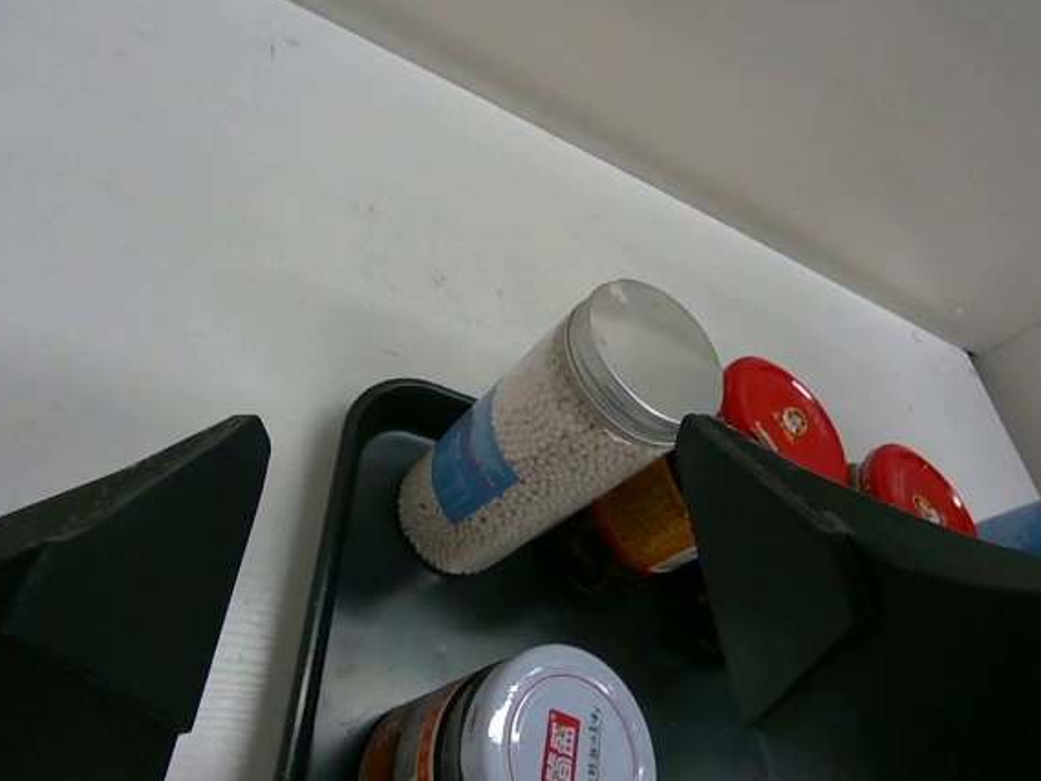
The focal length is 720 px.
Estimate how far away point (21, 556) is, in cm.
7.6
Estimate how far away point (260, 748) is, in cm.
24.7
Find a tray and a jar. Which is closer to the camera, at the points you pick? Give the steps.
Tray: at (397, 630), depth ≈ 29.5 cm
Jar: at (591, 405), depth ≈ 22.6 cm
Depths: 22.6 < 29.5
Answer: jar
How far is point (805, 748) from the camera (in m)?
0.090
